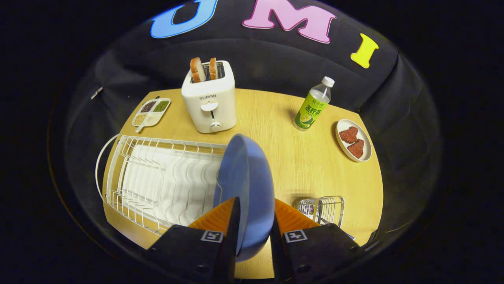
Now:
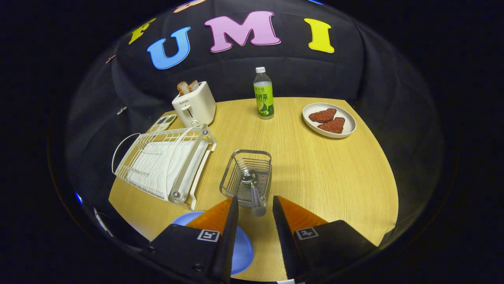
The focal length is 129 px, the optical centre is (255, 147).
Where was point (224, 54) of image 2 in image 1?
[257, 33]
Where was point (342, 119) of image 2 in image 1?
[362, 141]
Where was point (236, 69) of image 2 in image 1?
[266, 54]
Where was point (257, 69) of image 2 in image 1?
[325, 80]
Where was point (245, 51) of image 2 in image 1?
[285, 38]
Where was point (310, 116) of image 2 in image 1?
[340, 134]
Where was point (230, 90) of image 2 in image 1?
[248, 76]
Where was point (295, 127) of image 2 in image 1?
[330, 146]
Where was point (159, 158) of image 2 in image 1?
[163, 177]
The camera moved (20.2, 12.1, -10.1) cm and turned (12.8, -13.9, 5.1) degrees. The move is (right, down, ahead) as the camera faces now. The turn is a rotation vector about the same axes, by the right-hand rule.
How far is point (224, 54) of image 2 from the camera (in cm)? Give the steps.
Match in image 1: (257, 33)
Lens distortion: too large to triangulate
Estimated depth: about 46.5 cm
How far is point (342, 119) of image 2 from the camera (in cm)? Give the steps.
Match in image 1: (362, 141)
Lens distortion: too large to triangulate
Estimated depth: about 37.3 cm
